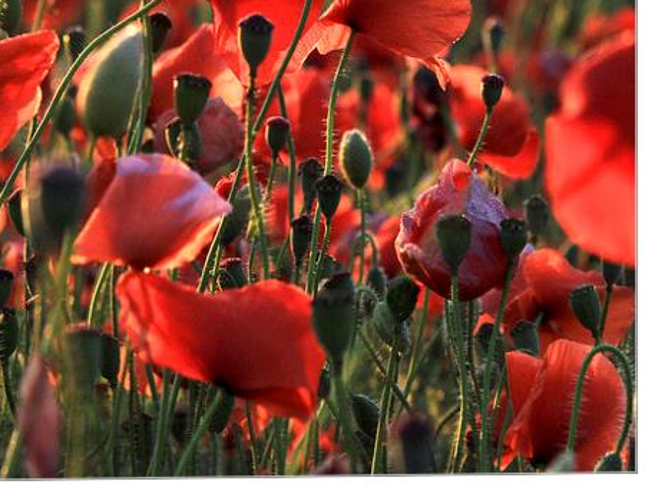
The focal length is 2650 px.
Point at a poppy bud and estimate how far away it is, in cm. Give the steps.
Pixel: (55, 206)
Endpoints: (40, 254), (68, 165)
Apparent span = sqrt((68 - 40)**2 + (254 - 165)**2) = 93 px
True span ~ 2.1 cm
Depth = focal length * true span / apparent span = 2650 * 2.1 / 93 = 59.8 cm
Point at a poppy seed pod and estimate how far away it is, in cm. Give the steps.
Pixel: (334, 314)
Endpoints: (333, 360), (338, 272)
Apparent span = sqrt((338 - 333)**2 + (360 - 272)**2) = 88 px
True span ~ 2.1 cm
Depth = focal length * true span / apparent span = 2650 * 2.1 / 88 = 63.2 cm
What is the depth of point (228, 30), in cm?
74.1
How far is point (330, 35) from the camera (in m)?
0.775
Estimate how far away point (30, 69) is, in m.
0.709
